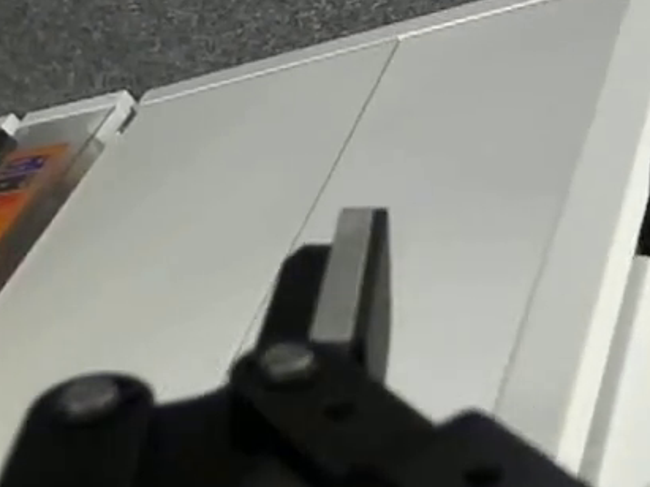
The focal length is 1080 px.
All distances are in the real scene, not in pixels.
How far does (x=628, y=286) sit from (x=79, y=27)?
1.93m

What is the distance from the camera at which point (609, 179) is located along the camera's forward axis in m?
0.26

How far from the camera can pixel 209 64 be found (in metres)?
2.02

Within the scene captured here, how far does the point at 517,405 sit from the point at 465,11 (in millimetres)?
1481

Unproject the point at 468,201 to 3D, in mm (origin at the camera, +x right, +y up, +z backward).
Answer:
(178, 52, -1317)

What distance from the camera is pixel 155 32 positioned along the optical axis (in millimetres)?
2011

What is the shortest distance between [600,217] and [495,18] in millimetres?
1385

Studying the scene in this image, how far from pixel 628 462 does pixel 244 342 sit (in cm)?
112.0

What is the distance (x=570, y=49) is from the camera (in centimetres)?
141.0

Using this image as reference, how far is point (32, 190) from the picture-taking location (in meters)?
2.07

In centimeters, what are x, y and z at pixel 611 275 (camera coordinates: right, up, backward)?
(6.5, -0.7, -24.3)

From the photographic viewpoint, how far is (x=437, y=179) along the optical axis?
4.541 feet

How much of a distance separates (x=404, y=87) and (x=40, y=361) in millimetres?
651

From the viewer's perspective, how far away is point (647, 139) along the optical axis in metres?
0.27

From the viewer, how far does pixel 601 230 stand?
24.7 cm

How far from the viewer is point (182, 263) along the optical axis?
5.270 ft

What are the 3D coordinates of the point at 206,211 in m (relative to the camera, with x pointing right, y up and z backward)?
(-0.173, 0.052, -1.670)
